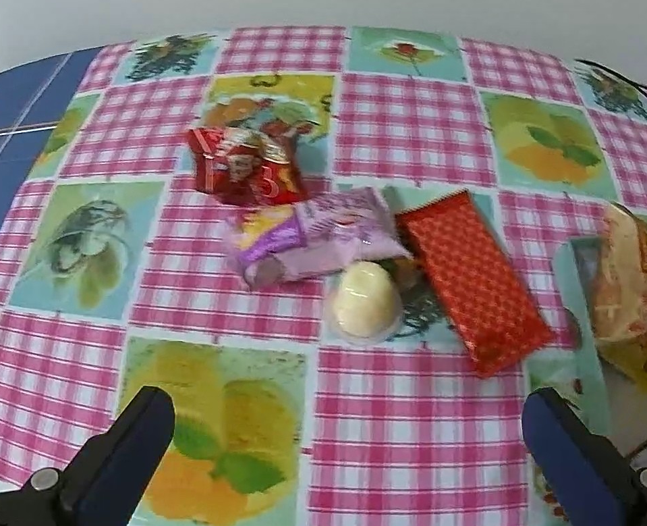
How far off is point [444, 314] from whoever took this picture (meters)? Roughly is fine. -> Roughly 0.24 m.
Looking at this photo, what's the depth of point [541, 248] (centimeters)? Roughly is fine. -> Estimated at 26 cm.
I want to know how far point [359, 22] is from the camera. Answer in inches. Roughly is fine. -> Somewhere near 15 in.
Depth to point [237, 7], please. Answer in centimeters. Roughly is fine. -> Close to 38 cm.
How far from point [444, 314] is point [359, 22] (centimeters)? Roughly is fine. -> Around 33 cm.
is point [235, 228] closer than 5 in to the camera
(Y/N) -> N
